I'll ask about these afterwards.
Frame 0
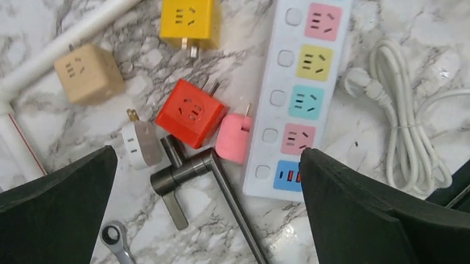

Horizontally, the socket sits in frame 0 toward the right.
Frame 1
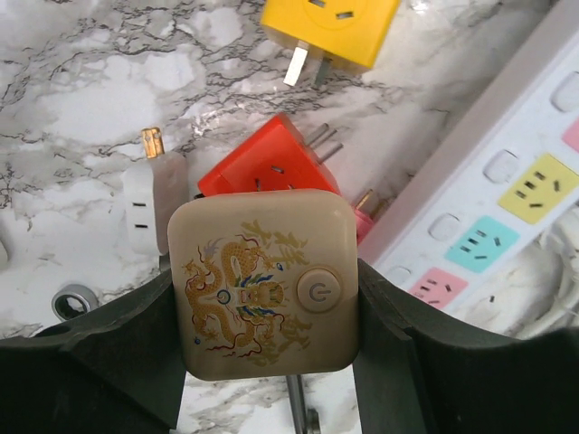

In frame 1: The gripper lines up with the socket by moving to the right.
